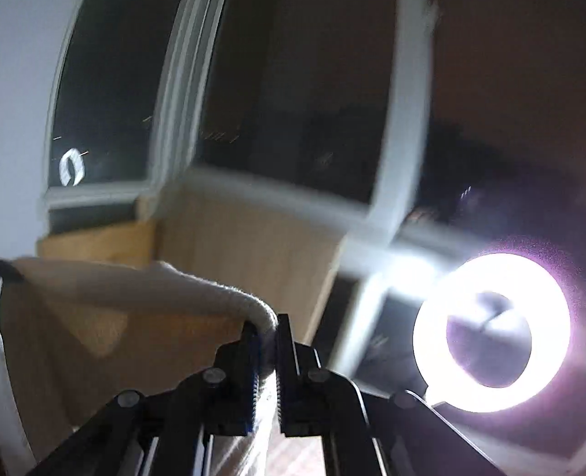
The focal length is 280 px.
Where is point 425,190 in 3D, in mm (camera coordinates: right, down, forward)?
(274, -99, 526)

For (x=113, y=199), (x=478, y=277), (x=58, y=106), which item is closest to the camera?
(x=478, y=277)

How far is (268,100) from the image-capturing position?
0.674 m

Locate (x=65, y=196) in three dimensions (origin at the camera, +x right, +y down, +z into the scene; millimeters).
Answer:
(-625, -124, 578)

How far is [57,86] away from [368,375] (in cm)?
114.4

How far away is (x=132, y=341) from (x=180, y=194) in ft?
2.558

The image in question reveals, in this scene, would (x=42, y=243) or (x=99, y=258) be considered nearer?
(x=42, y=243)

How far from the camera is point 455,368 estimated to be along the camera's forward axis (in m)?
0.408

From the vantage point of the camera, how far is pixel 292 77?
0.631 m

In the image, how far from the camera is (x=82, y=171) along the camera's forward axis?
2.003ft

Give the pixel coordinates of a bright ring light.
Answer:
(492, 331)

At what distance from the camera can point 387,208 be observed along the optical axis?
550 mm

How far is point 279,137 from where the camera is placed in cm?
66.7

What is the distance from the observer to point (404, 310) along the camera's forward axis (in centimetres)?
57.2

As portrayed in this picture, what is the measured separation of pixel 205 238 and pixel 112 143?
41.0 centimetres

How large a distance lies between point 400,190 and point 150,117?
75.5cm

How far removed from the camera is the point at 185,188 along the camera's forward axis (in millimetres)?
833

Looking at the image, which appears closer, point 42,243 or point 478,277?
point 478,277
